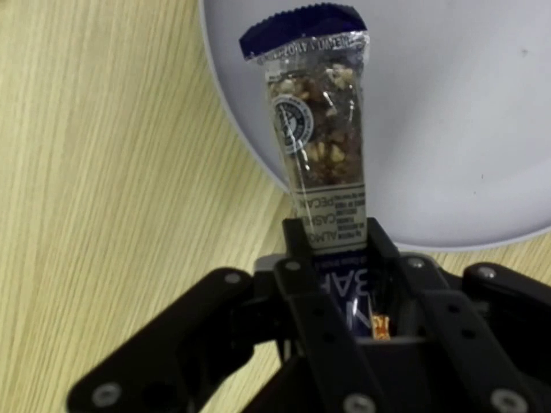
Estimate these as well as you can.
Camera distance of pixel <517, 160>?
~24 centimeters
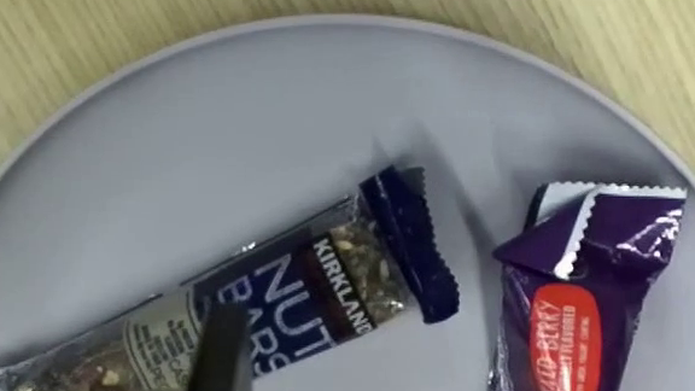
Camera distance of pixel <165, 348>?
~25 centimeters
